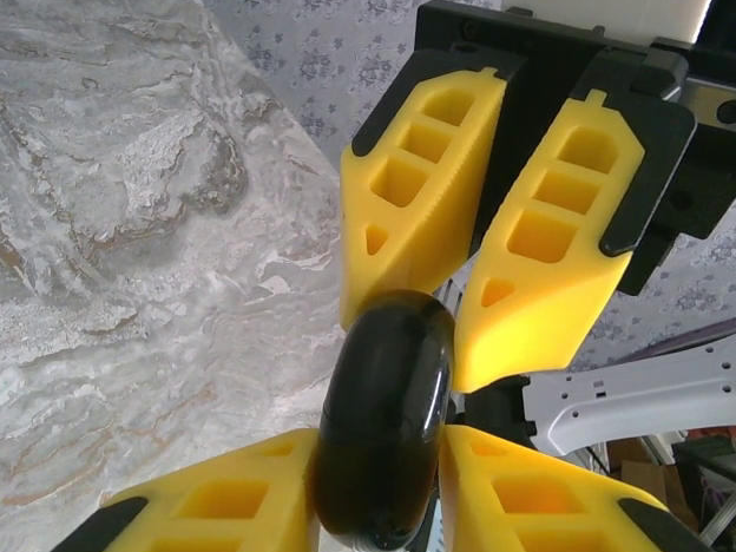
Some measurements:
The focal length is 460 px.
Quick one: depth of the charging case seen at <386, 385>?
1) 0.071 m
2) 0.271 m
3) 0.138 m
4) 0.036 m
1)

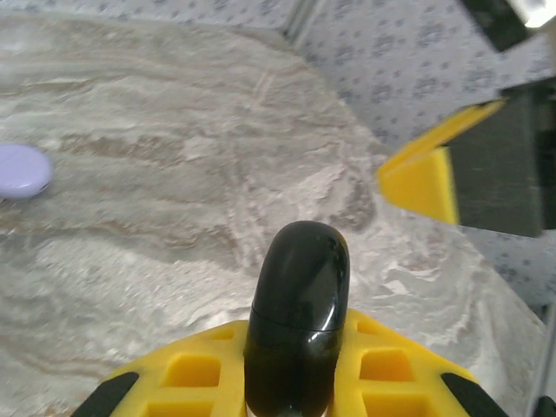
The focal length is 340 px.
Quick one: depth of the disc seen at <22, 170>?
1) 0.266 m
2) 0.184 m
1)

